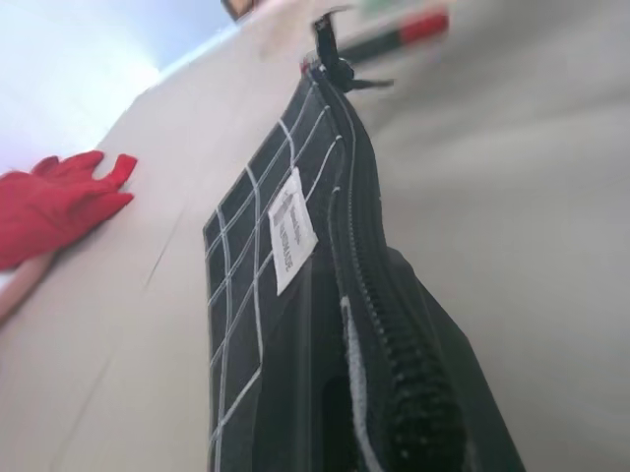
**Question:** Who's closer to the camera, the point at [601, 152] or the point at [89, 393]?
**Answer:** point at [601, 152]

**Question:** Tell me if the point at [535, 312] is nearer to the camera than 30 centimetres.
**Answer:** Yes

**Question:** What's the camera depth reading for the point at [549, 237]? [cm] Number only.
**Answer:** 13.3

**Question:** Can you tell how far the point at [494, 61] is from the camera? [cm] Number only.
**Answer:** 21.9

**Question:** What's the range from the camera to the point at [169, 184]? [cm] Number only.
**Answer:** 38.4

